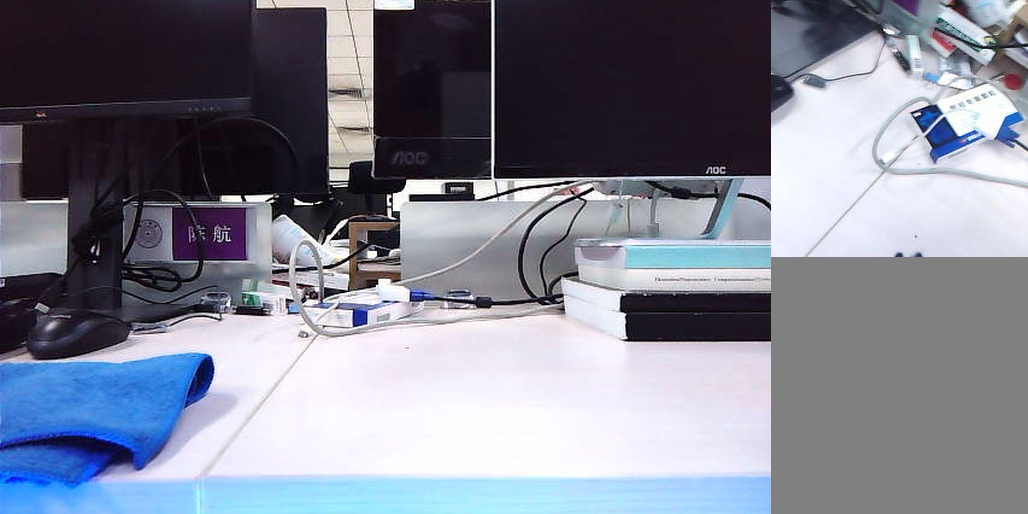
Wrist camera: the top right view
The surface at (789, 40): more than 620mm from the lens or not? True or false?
True
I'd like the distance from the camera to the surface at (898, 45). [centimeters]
81.5cm
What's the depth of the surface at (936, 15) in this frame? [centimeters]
75.3cm
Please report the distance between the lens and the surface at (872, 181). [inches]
25.8in
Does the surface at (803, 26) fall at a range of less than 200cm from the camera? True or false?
True
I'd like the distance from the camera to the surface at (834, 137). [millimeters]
690mm
